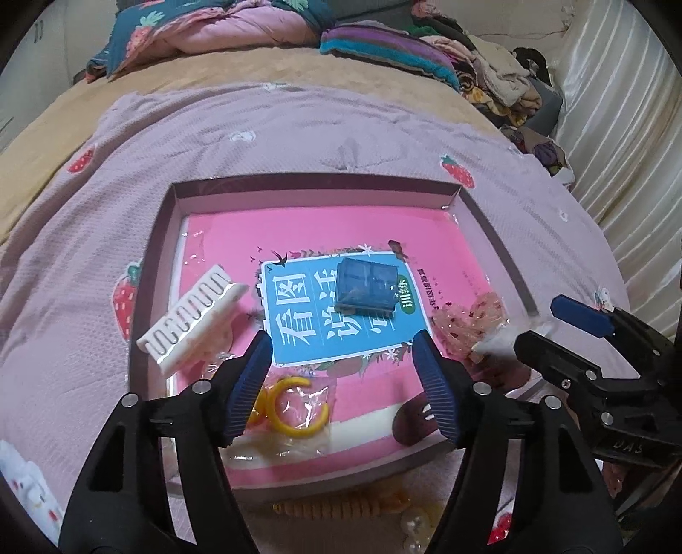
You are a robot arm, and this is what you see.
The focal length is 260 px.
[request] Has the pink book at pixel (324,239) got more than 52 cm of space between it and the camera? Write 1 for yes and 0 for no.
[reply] 0
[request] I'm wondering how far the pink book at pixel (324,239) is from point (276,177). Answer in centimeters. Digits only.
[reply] 7
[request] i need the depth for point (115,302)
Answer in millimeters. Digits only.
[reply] 148
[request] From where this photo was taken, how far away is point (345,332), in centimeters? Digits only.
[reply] 18
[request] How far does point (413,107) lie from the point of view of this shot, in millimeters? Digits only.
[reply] 517
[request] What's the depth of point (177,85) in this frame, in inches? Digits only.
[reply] 17
